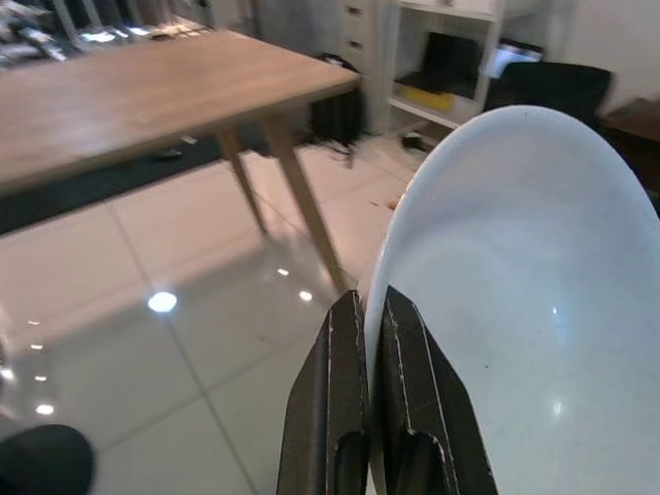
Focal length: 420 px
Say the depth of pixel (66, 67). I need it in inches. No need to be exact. 37
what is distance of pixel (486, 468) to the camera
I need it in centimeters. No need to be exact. 6
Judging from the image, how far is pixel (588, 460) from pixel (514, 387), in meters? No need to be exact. 0.03
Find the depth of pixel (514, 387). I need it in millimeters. 137
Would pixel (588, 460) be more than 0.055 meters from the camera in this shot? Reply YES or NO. YES.
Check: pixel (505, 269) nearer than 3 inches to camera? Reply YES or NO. NO.
